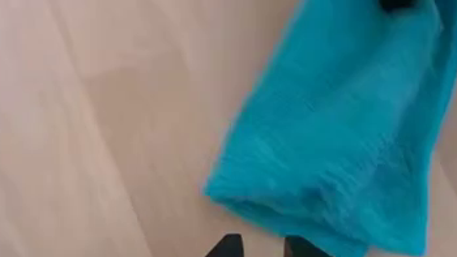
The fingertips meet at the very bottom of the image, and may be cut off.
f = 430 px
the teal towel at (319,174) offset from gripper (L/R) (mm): right by 24
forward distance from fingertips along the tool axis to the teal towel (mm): 67
